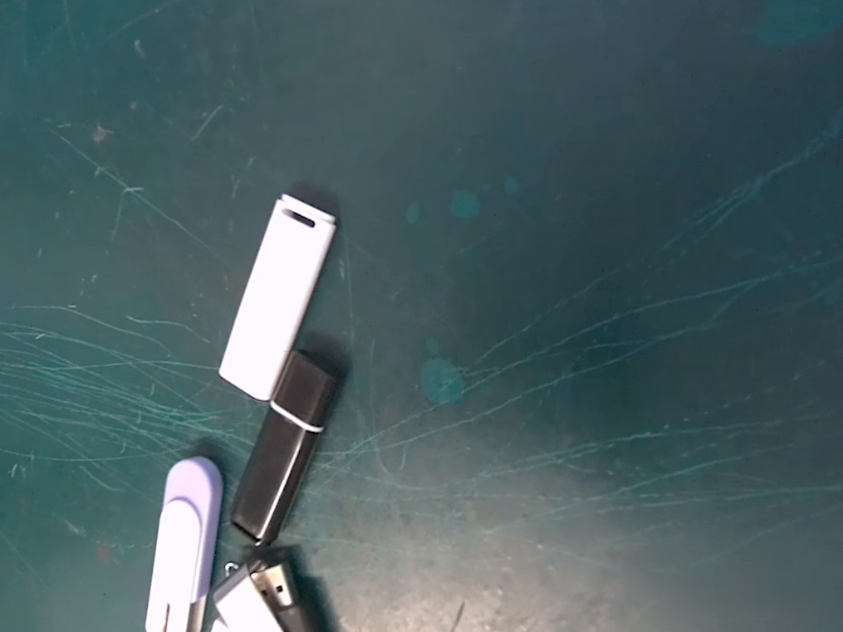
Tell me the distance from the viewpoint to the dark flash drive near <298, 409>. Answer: about 6.6 inches
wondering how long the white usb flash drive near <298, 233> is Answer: about 2.3 inches
